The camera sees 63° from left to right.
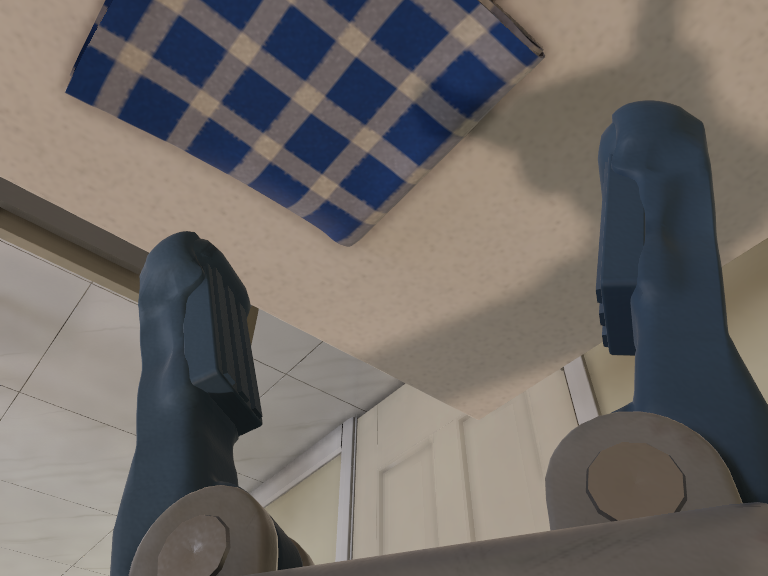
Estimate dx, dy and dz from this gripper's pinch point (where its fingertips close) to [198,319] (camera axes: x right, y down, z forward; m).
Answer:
(-0.036, 0.020, -0.016)

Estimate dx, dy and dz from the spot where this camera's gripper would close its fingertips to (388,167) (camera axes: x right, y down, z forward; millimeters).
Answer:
(-2, -45, 185)

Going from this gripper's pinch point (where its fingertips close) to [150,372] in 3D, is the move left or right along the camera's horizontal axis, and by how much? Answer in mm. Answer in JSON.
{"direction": "left", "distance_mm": 43}

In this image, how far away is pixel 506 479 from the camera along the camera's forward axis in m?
1.39

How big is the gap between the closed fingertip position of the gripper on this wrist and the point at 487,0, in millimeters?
171

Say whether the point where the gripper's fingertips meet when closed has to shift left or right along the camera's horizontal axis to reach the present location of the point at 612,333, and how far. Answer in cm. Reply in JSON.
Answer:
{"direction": "right", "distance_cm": 2.9}

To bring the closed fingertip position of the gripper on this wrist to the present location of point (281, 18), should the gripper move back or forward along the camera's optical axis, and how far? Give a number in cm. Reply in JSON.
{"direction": "forward", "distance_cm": 13.7}

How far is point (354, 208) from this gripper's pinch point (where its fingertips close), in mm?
203

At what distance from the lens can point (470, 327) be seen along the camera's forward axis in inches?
15.59

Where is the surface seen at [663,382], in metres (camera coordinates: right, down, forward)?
(0.032, 0.011, 0.071)

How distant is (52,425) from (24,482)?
1.462ft

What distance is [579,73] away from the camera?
0.28 meters

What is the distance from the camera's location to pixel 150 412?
9.5cm

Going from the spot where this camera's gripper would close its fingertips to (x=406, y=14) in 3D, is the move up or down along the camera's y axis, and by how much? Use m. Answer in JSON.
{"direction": "up", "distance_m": 0.099}

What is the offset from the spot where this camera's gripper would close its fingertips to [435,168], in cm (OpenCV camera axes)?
(2.2, -4.6, 19.2)

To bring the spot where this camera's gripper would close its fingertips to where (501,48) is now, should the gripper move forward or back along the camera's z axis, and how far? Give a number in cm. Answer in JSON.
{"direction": "forward", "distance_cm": 14.0}

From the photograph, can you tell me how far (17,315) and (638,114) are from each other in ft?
6.29

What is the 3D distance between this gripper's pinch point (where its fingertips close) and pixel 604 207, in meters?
0.04

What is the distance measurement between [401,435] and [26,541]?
76.20 inches

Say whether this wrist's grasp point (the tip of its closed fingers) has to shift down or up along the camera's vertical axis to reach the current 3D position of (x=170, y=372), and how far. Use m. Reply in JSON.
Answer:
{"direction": "down", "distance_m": 0.028}
